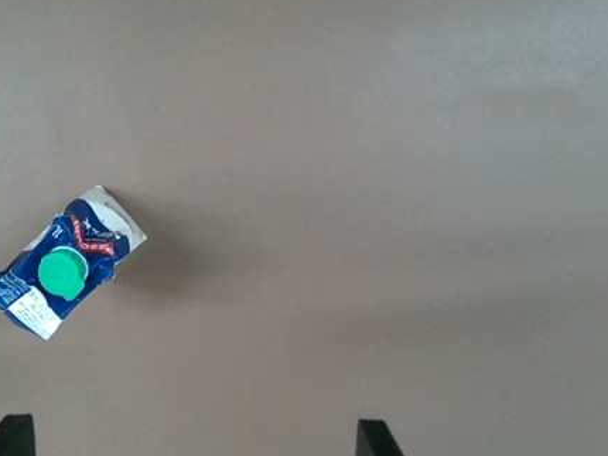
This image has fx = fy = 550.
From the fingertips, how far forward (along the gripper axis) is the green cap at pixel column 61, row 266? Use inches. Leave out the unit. 8.7
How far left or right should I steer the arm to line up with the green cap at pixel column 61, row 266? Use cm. left by 10.9
